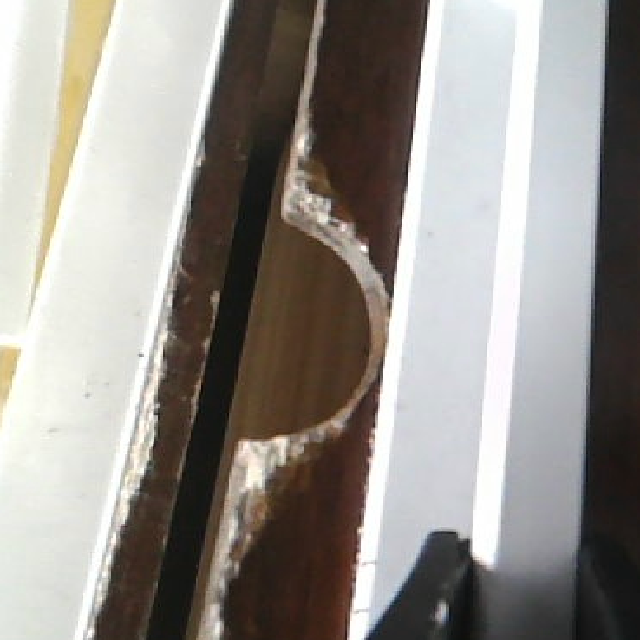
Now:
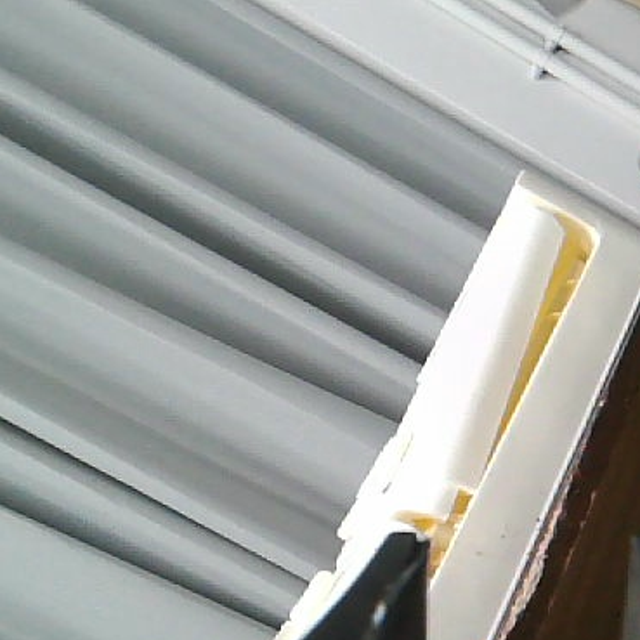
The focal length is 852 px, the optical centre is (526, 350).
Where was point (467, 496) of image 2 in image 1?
[13, 352]
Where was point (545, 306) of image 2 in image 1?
[82, 31]
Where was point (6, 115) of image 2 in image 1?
out of view
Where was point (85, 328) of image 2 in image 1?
out of view
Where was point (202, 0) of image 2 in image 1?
out of view
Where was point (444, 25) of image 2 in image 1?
out of view
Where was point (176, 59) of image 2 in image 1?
out of view
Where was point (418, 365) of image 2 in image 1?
hidden
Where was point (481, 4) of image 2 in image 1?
out of view
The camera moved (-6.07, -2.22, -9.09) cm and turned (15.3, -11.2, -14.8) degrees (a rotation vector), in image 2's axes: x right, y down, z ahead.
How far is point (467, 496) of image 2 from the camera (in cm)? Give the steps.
Match in image 1: (13, 352)
Lens distortion: too large to triangulate
Depth ≈ 31.0 cm
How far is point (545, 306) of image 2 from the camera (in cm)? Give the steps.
Match in image 1: (82, 31)
Lens distortion: small
Without the rotation = (82, 31) rotated by (-15.3, 11.2, 14.8) degrees = (352, 215)
Shift in x = 352 − 545 = -193 px
Pixels from centre = 352 − 526 = -174 px
Depth = (focal length × move right − pixels from centre × move ahead) / shift = (852 × (-6.07) − (-174) × (-9.09)) / (-193) = (-5171.64 − 1581.66) / (-193) = -6753.3 / (-193) = 35.0 cm
